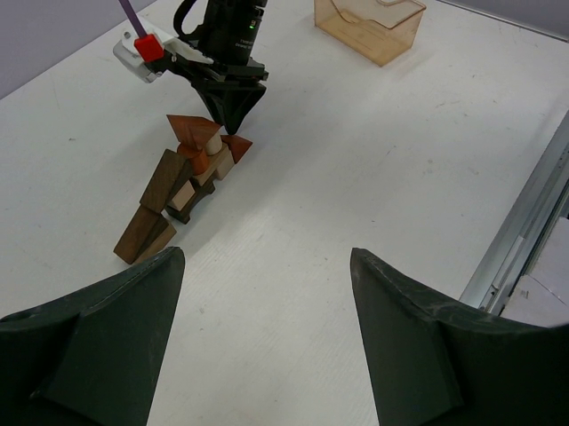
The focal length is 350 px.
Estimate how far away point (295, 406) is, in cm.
31.9
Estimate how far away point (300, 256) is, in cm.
39.1
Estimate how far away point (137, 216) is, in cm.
37.0
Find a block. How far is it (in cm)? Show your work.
Pixel: (172, 172)
Opposite edges: (153, 210), (182, 155)
Size in pixels = √((182 - 153)² + (210 - 155)²) = 62 px
True size ≈ 6.4 cm
Distance = focal length · true size / size in pixels = 350 · 6.4 / 62 = 36.1 cm
